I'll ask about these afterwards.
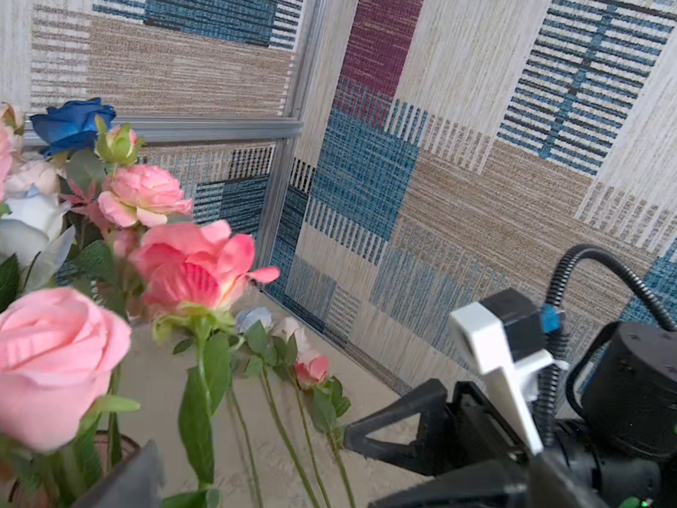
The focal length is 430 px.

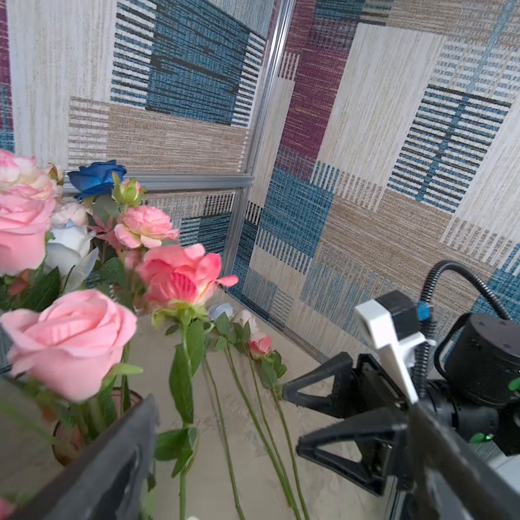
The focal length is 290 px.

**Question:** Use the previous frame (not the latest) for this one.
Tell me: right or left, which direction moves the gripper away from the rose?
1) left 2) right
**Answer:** 2

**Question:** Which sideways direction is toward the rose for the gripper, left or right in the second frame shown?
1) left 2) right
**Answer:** 1

